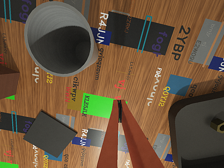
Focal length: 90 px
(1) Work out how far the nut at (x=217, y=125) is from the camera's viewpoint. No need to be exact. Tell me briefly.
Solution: 19 cm or so.
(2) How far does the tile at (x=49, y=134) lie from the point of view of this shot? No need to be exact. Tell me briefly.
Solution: It's roughly 21 cm from the lens.
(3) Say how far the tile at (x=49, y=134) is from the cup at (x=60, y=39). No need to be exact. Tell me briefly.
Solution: It's about 22 cm.
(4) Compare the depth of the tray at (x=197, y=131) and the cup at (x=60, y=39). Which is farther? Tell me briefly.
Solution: The more distant is the tray.
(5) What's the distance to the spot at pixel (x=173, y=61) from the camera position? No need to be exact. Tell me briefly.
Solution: Depth: 17 cm.
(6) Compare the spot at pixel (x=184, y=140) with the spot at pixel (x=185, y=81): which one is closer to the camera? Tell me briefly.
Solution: The spot at pixel (x=185, y=81) is closer to the camera.
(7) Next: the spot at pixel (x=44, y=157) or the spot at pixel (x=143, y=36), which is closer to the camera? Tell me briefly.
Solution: The spot at pixel (x=143, y=36) is closest.
